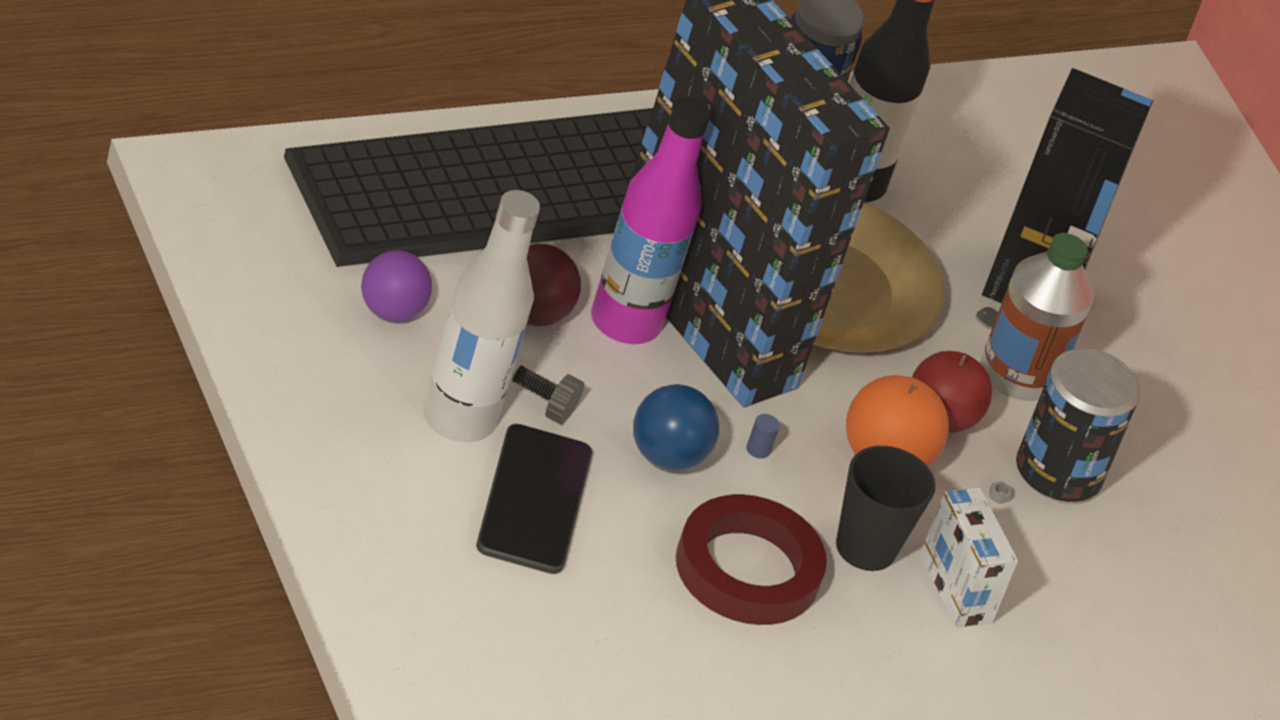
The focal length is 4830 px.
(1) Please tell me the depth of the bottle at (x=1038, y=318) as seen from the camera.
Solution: 3.90 m
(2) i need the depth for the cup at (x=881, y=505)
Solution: 3.72 m
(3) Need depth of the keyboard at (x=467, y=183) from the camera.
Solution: 3.97 m
